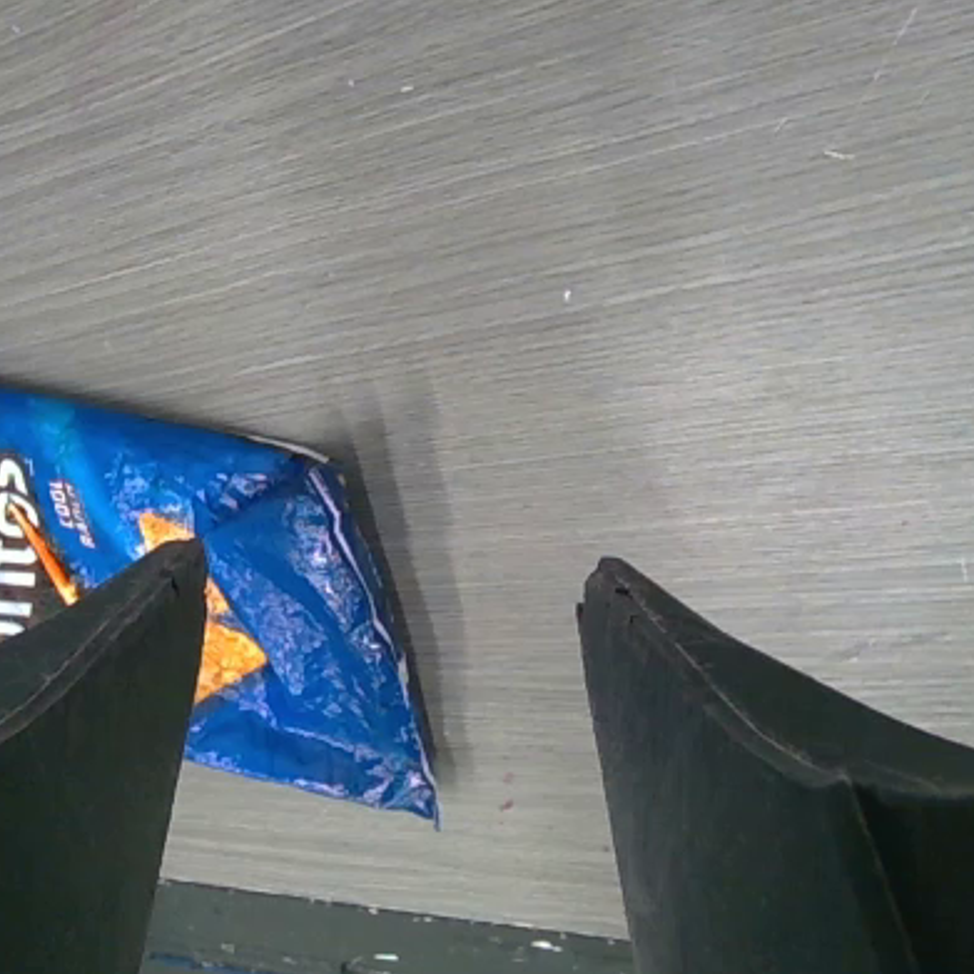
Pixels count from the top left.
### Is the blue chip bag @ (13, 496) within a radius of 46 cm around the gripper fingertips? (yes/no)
yes

